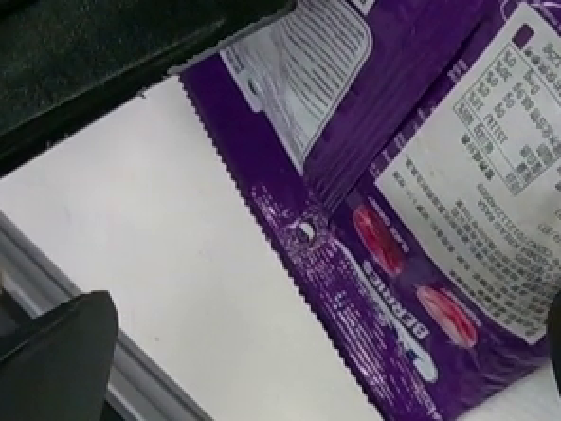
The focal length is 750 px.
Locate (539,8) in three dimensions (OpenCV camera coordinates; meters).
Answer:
(0.041, -0.032, 0.115)

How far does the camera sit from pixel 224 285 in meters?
0.277

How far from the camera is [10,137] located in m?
0.138

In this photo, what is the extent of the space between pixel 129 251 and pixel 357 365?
0.157 metres

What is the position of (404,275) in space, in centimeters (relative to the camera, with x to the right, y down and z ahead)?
(2.9, 1.5, 17.2)

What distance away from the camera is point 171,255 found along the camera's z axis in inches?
12.08

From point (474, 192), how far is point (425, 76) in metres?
0.024

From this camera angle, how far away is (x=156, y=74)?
0.447 feet

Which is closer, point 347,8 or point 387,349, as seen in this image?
point 347,8

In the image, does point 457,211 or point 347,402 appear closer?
point 457,211

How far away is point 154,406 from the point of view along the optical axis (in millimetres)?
339

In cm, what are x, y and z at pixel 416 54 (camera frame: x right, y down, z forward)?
(2.6, -3.0, 13.9)

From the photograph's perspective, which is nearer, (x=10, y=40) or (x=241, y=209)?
(x=10, y=40)

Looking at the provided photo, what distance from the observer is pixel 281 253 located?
21.6 centimetres

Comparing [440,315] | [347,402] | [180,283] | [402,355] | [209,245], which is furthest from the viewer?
[180,283]

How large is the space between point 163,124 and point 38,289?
7.31 inches

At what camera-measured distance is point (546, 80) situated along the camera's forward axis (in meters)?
0.120

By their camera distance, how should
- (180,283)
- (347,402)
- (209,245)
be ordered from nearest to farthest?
1. (347,402)
2. (209,245)
3. (180,283)

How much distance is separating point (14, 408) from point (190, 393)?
21.2 centimetres

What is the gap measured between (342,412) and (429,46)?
0.449ft

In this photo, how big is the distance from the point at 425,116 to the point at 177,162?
0.524 feet

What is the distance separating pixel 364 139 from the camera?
16.2 cm

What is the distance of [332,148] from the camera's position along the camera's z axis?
17.3 cm
